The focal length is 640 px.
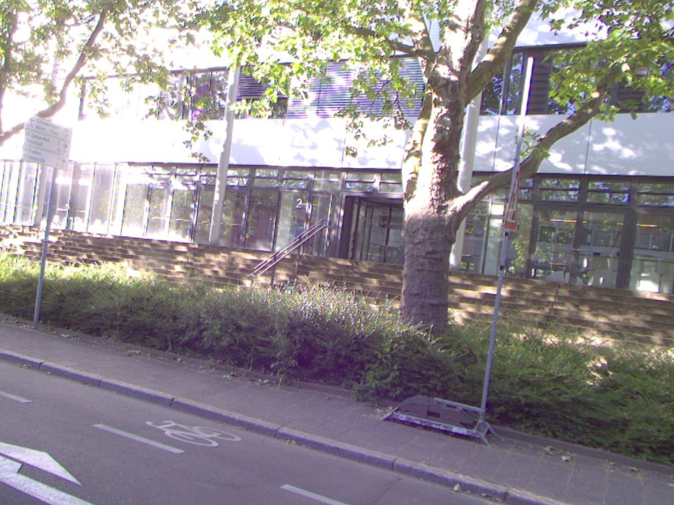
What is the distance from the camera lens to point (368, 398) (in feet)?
27.3

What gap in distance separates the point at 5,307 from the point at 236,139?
47.7 feet

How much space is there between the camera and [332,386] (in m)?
8.72

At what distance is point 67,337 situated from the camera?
1035 cm

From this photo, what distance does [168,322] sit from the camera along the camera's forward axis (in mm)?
10036

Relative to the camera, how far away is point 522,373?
26.8 feet

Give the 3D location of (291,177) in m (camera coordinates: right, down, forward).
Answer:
(-1.81, -2.77, 24.71)

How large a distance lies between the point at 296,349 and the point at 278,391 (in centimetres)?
66

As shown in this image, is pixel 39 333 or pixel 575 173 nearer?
pixel 39 333

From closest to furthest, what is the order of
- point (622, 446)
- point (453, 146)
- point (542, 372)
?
1. point (622, 446)
2. point (542, 372)
3. point (453, 146)

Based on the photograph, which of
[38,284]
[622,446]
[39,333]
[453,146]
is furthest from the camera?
[38,284]

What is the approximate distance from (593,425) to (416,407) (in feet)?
6.60

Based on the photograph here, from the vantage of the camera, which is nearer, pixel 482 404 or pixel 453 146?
pixel 482 404

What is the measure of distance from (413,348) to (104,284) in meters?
6.19

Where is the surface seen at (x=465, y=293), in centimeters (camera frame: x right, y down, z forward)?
(296, 94, 1589)

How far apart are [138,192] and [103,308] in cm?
1814

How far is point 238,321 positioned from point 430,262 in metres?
2.83

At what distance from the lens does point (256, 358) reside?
914 cm

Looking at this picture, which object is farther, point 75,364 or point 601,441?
point 75,364

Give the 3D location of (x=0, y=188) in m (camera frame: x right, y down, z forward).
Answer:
(-16.74, -3.13, 29.98)

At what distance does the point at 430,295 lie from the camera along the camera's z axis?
29.2 ft

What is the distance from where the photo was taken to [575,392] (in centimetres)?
789

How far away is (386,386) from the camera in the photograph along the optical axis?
27.2 feet
